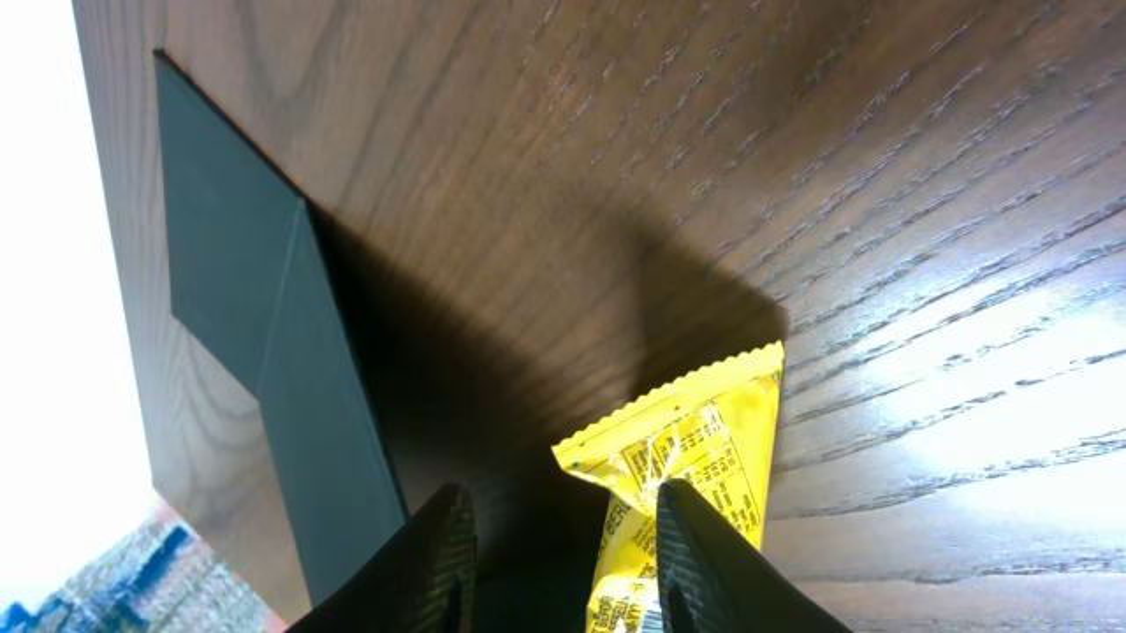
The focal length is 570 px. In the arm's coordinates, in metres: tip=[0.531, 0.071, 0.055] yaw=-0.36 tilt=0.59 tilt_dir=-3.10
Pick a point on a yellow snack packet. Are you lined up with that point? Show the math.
Yellow snack packet: pixel (690, 433)
Where the gripper would land: (656, 382)
Offset right in the image ≈ 0.009 m
Offset up in the image ≈ -0.008 m
Image right, in the arm's axes = (cos(yaw), sin(yaw)) = (cos(-0.36), sin(-0.36)) = (0.936, -0.352)
Image up, in the arm's axes = (-sin(yaw), cos(yaw)) = (0.352, 0.936)
Move = offset right * image right + offset up * image up = 0.009 * (0.936, -0.352) + (-0.008) * (0.352, 0.936) = (0.006, -0.011) m
Target = tip + move = (0.531, 0.071) + (0.006, -0.011) = (0.537, 0.060) m
Distance to move = sqrt(0.006^2 + (-0.011)^2) = 0.013 m
Lined up (within 0.02 m)? 0.013 < 0.02, so yes
